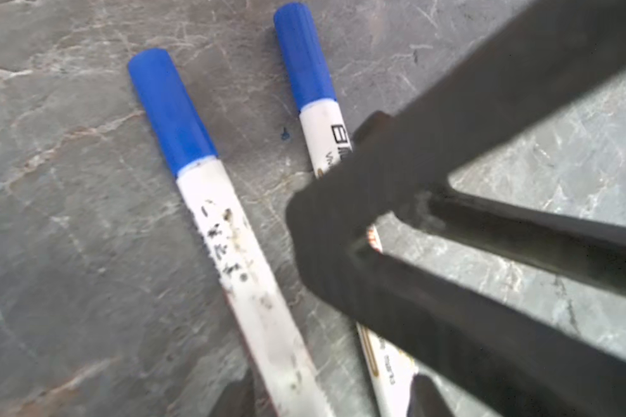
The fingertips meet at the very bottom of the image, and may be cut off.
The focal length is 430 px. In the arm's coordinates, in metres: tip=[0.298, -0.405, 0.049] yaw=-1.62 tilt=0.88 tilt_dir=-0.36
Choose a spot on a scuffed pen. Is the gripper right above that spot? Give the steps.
Scuffed pen: at (263, 308)
Spot straight below the gripper: (293, 399)
Gap right in the image ≈ -0.009 m
Gap up in the image ≈ 0.021 m
Image right, in the arm's axes = (cos(yaw), sin(yaw)) = (cos(-1.62), sin(-1.62)) = (-0.049, -0.999)
Image up, in the arm's axes = (-sin(yaw), cos(yaw)) = (0.999, -0.049)
Move = gap right × image right + gap up × image up = -0.009 × (-0.049, -0.999) + 0.021 × (0.999, -0.049) = (0.021, 0.008) m
New position = tip + move = (0.298, -0.405) + (0.021, 0.008) = (0.319, -0.397) m
Length of the move = √(0.021² + 0.008²) = 0.022 m
Lined up (within 0.02 m)? 0.022 ≥ 0.02, so no
